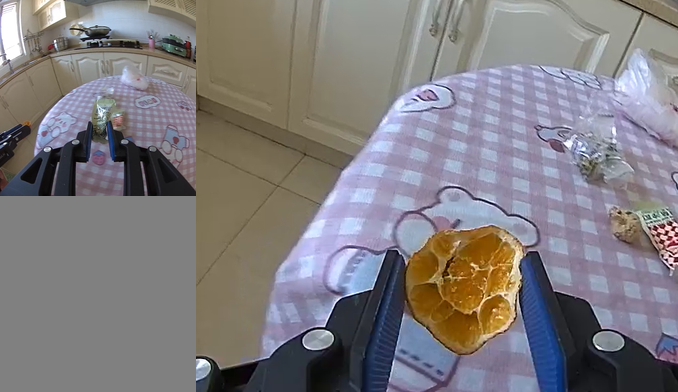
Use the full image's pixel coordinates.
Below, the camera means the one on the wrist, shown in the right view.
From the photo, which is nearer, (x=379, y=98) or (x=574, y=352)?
(x=574, y=352)

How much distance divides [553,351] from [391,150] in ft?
0.69

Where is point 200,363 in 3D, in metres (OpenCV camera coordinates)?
(-0.047, 0.034, 0.069)

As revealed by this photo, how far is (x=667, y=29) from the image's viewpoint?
74.9cm

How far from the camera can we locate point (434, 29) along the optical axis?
0.91m

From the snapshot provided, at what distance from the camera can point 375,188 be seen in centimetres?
24.3

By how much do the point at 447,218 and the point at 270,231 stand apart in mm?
930

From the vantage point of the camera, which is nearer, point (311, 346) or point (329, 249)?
point (311, 346)

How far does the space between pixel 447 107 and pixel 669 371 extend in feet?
0.93

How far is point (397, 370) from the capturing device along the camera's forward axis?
164mm

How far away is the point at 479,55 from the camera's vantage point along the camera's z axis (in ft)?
3.02

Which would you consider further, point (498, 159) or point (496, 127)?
point (496, 127)

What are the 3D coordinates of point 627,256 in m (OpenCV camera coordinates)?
(0.123, 0.041, 0.249)

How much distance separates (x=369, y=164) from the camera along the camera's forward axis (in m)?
0.26

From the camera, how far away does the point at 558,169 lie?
30.2 cm

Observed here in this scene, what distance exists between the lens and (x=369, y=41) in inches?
38.34

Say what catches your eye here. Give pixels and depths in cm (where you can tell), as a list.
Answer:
- walnut (623,222): 26.3 cm
- table (495,138): 31.2 cm
- crumpled clear bag (596,154)
- red-checked packet (667,235): 26.2 cm

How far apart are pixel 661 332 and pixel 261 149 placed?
128.2cm
